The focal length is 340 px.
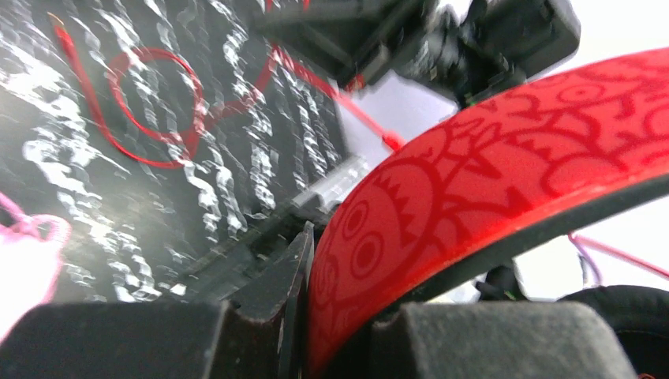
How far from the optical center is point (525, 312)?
0.110ft

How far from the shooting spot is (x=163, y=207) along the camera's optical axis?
44.2 cm

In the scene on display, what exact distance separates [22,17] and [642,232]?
88.2cm

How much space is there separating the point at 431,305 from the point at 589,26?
64.7cm

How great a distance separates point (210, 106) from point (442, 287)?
49.6 centimetres

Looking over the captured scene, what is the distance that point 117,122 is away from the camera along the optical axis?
393mm

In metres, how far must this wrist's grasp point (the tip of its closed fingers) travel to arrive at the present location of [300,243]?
0.029

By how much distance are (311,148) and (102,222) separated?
1.313ft

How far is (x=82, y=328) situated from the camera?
1.27 inches

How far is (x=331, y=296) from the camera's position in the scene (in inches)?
2.93

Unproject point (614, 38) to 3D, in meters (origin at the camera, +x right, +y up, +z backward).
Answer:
(0.411, 0.222, -0.484)

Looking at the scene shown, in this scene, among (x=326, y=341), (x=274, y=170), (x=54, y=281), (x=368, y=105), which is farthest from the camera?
(x=368, y=105)

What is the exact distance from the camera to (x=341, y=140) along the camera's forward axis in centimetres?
78.1

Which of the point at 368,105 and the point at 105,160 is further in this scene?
the point at 368,105

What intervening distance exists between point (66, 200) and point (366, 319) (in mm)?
420

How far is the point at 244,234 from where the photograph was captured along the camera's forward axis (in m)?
0.553

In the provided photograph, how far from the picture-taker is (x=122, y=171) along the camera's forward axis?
0.400m

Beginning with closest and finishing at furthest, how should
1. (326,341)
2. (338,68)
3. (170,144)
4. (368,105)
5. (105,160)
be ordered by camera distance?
(326,341), (338,68), (105,160), (170,144), (368,105)

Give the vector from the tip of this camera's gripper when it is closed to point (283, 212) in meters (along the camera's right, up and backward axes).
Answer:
(-0.078, -0.018, -0.461)

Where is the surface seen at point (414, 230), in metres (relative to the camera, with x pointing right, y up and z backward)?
(0.017, -0.007, -0.065)

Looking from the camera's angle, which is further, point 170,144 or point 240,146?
point 240,146

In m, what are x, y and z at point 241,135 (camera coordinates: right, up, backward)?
(-0.140, 0.092, -0.545)

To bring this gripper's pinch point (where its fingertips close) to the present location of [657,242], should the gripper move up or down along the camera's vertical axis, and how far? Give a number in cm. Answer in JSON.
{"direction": "down", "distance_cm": 6.5}

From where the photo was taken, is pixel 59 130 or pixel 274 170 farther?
pixel 274 170

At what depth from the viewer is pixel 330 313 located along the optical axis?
0.073m

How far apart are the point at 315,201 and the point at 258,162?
6.39 inches

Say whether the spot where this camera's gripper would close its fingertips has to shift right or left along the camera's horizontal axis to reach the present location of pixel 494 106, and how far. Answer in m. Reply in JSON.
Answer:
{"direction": "right", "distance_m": 0.039}
